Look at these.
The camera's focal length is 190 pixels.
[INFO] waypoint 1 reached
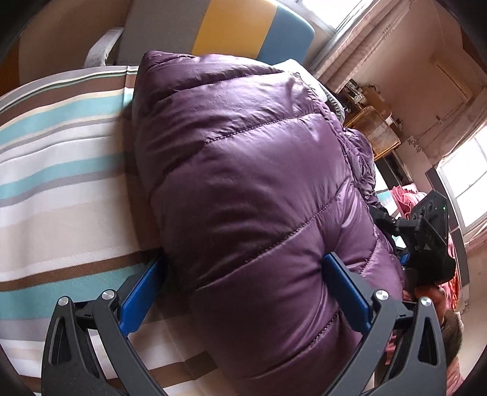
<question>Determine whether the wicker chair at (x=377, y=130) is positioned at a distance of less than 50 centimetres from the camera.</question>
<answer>no</answer>
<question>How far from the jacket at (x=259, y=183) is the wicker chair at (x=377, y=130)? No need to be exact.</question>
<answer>around 175 centimetres</answer>
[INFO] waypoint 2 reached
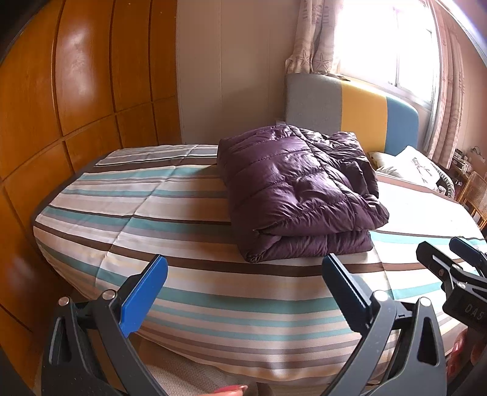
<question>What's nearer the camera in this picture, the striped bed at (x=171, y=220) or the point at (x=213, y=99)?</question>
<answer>the striped bed at (x=171, y=220)</answer>
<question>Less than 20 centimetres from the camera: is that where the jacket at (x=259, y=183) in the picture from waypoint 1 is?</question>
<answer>yes</answer>
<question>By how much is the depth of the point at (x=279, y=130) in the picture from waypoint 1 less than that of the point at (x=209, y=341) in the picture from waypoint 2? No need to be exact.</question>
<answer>4 centimetres</answer>
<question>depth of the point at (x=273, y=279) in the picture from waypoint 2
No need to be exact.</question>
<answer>around 22 centimetres</answer>
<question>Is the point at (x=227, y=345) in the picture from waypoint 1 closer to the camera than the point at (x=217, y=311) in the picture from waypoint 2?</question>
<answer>yes</answer>
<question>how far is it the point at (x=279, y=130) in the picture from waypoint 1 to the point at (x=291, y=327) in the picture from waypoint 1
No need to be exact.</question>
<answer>around 12 centimetres</answer>
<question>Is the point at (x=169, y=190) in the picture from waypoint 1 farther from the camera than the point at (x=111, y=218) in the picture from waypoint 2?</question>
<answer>no</answer>
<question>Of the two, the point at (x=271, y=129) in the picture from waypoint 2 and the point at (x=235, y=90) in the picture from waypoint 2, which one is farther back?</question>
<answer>the point at (x=235, y=90) in the picture from waypoint 2</answer>
